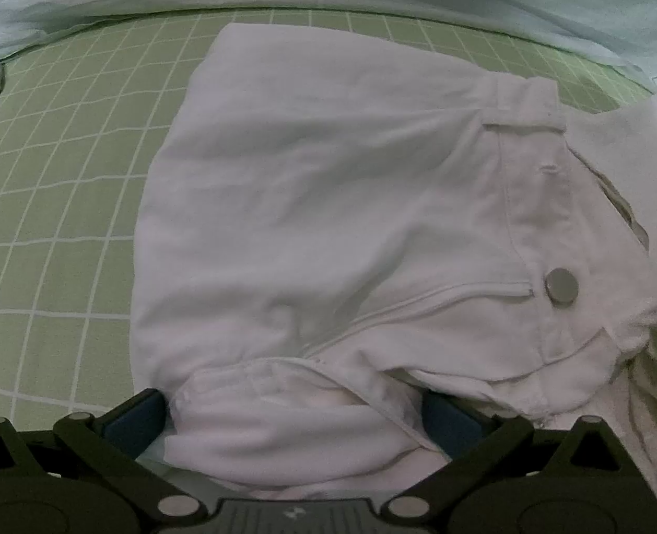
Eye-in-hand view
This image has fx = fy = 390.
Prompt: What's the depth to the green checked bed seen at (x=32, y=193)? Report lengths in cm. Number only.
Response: 19.3

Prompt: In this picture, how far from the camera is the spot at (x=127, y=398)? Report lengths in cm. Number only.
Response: 14.3

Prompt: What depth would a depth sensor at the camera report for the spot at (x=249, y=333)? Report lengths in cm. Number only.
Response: 13.0

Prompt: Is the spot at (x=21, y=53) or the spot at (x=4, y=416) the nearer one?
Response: spot at (x=4, y=416)

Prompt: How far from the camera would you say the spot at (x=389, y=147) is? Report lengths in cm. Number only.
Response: 15.7

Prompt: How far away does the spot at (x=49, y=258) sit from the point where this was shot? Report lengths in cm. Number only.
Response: 17.1

